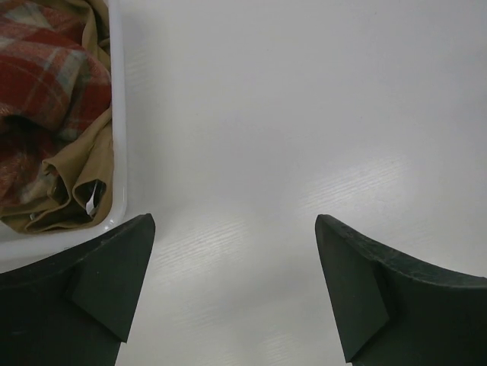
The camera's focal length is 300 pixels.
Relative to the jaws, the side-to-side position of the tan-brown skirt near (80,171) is 6.2in left.
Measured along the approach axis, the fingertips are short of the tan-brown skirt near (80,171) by 4.5in.
